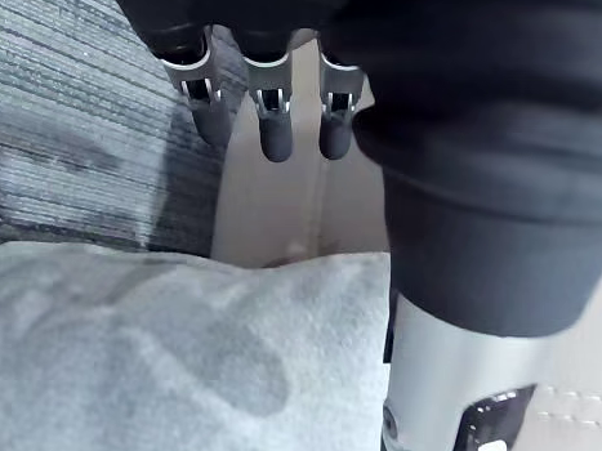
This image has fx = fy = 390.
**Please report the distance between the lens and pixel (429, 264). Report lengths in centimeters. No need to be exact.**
Roughly 6 cm.

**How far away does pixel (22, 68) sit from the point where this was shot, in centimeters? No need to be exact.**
Pixel (22, 68) sits about 51 cm away.

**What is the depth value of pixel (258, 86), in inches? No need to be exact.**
6 in.

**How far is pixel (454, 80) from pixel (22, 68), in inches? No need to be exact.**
Somewhere around 24 in.

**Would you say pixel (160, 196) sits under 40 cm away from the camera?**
No

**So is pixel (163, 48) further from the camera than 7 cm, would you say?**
Yes

